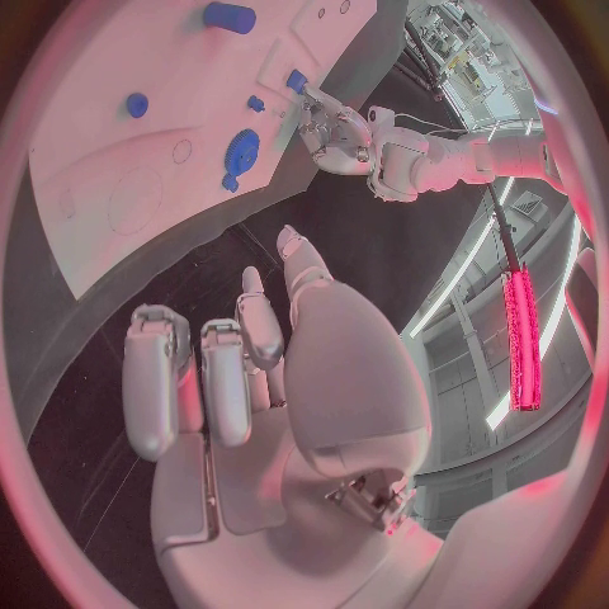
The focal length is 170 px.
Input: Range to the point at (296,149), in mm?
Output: 359 millimetres
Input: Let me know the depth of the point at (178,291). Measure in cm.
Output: 60.6 centimetres
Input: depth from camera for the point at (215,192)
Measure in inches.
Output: 8.9 inches
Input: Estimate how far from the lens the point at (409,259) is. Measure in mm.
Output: 1004 millimetres
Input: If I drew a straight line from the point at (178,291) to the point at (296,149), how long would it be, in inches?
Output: 24.1 inches
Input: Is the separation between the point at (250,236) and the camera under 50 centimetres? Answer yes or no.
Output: no
